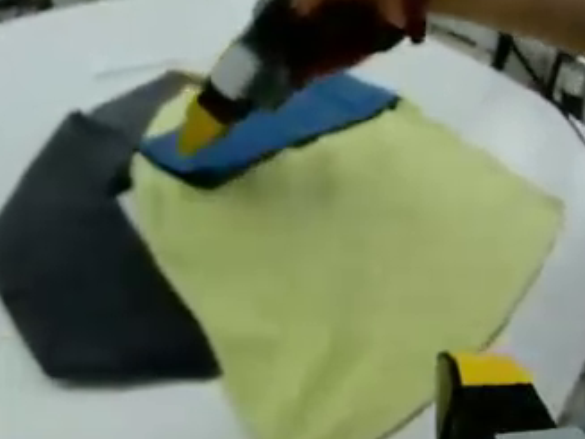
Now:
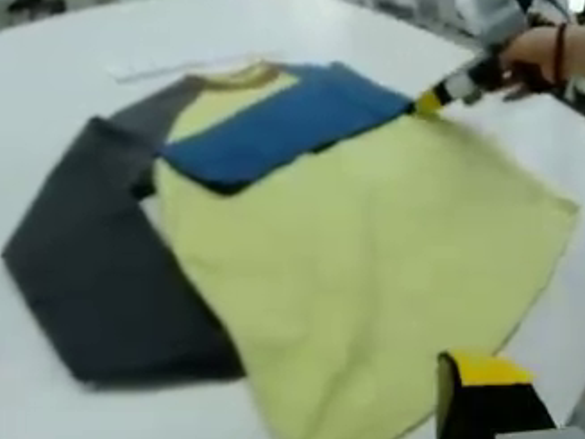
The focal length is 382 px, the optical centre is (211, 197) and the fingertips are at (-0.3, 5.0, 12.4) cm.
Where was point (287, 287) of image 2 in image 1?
[264, 284]
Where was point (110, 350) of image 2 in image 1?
[84, 346]
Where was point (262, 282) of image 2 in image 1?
[238, 278]
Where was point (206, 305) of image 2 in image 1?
[181, 302]
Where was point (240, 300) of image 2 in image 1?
[215, 297]
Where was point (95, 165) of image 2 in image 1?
[73, 160]
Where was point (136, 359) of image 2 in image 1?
[110, 356]
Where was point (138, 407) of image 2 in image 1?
[113, 405]
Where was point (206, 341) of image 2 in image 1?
[181, 338]
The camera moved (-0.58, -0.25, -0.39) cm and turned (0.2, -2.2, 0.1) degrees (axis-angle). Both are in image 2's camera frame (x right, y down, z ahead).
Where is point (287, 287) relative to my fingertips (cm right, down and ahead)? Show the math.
In image 1: (264, 284)
Lens distortion: small
Without the rotation = (264, 284) rotated by (-0.2, 2.2, -0.1) degrees = (279, 286)
Parallax in x = 279 - 287 = -8 px, too small to triangulate
Depth by eye ~ 22.0 cm
Right of the camera ~ 4.6 cm
Down from the camera ~ 5.4 cm
Offset = (right, down, depth) - fingertips = (4.6, 5.4, 22.0) - (-0.3, 5.0, 12.4) = (4.9, 0.4, 9.6) cm
Between the fingers? no
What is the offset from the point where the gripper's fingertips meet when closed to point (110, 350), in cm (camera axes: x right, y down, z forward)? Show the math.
In image 1: (84, 346)
Lens distortion: too large to triangulate
Depth by eye ~ 18.2 cm
Right of the camera ~ -5.3 cm
Down from the camera ~ 7.9 cm
Offset = (right, down, depth) - fingertips = (-5.3, 7.9, 18.2) - (-0.3, 5.0, 12.4) = (-5.0, 2.9, 5.8) cm
Between the fingers? no
